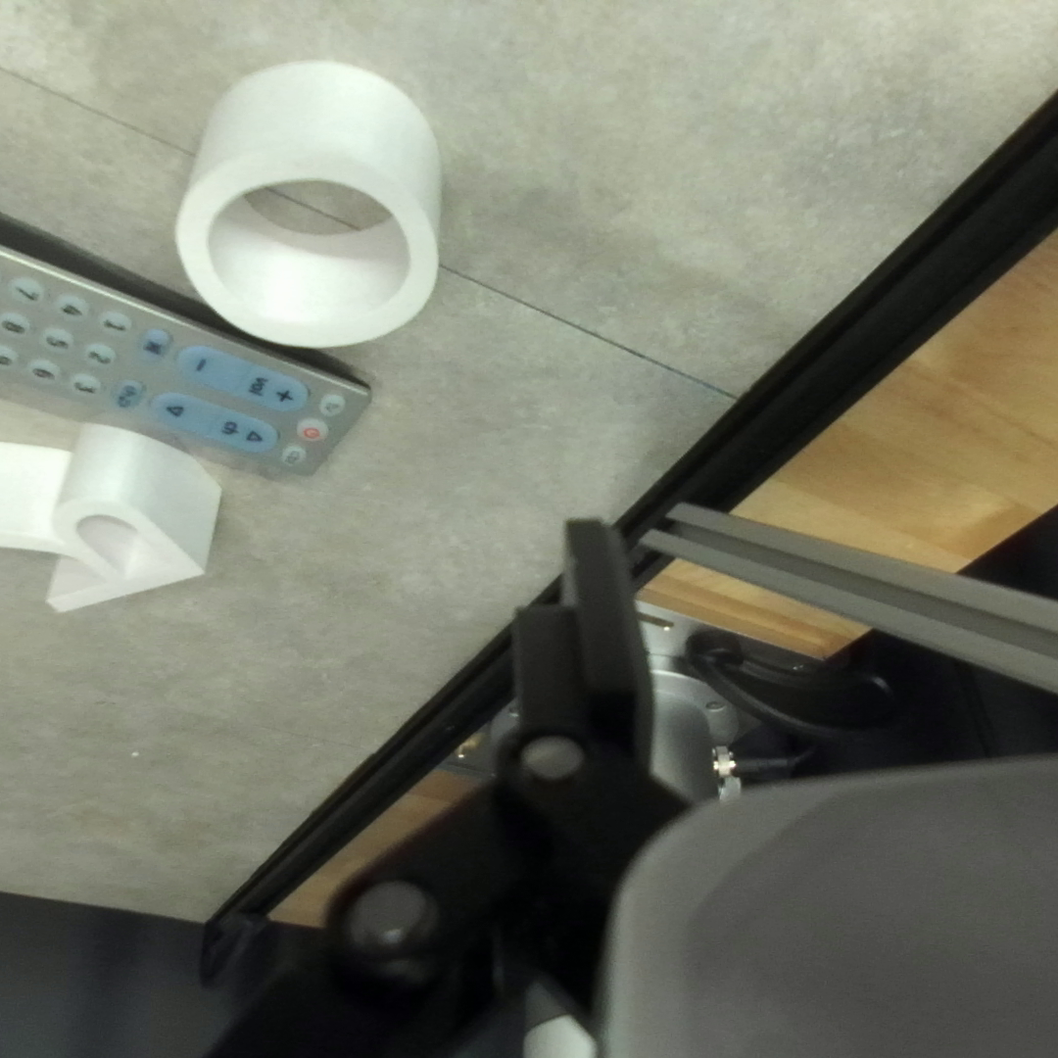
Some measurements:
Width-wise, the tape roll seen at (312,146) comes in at 6.3 cm.
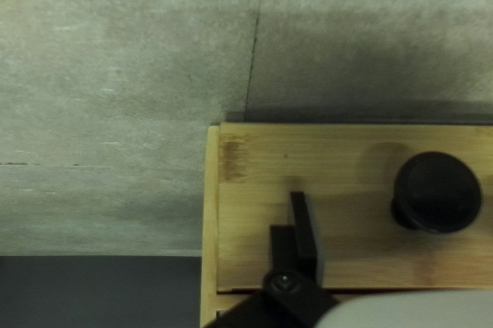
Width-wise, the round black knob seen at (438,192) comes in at 3.3 cm.
